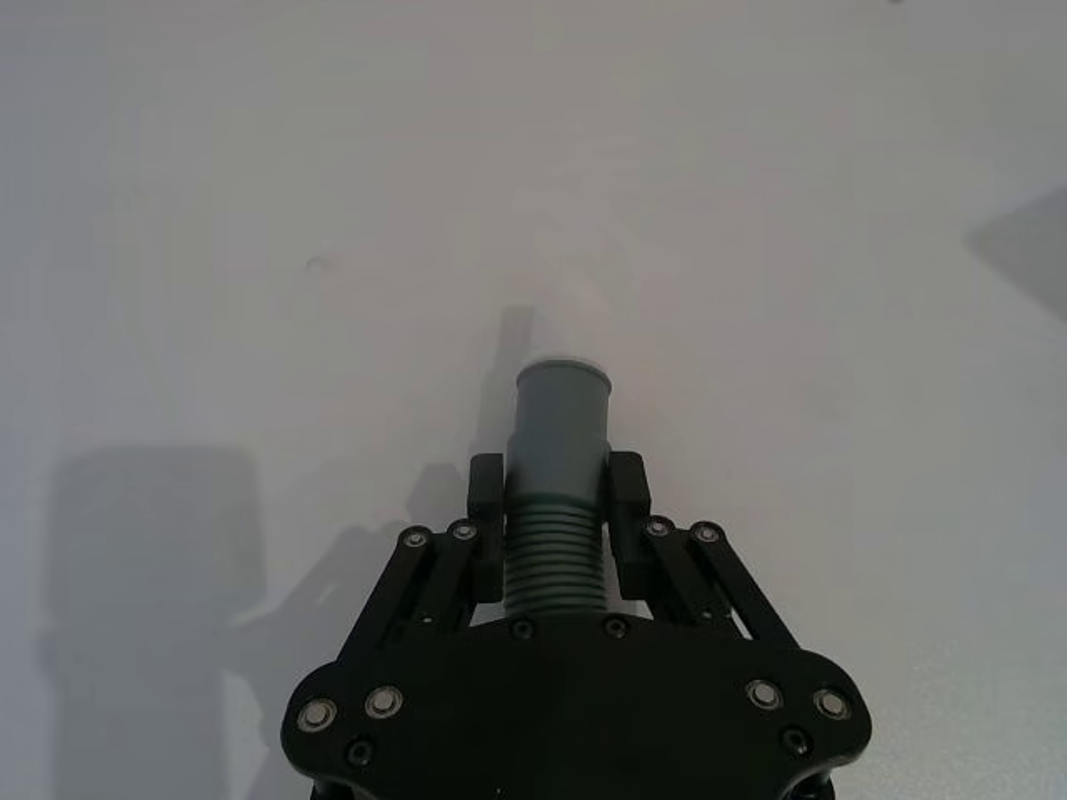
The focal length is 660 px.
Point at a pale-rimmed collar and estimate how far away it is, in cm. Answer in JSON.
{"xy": [562, 380], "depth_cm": 16.9}
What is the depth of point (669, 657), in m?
0.10
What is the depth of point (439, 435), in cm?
19.6
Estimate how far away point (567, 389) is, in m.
0.17
